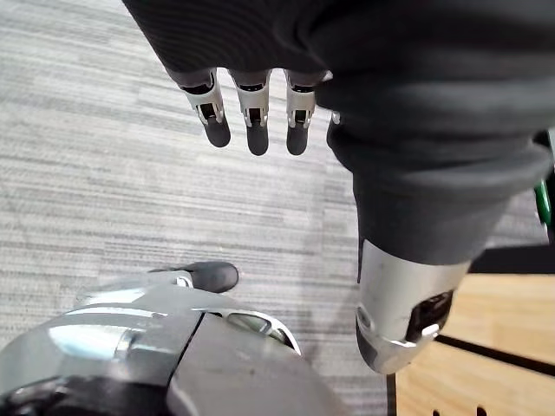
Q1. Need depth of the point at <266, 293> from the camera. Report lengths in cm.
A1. 60.2 centimetres

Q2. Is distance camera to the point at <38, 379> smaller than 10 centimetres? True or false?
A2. false

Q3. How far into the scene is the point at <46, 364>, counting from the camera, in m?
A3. 0.170 metres

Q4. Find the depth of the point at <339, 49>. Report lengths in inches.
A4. 2.5 inches

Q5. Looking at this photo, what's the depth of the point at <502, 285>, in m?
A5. 0.364 metres

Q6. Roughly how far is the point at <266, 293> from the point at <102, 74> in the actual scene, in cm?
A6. 67.8 centimetres

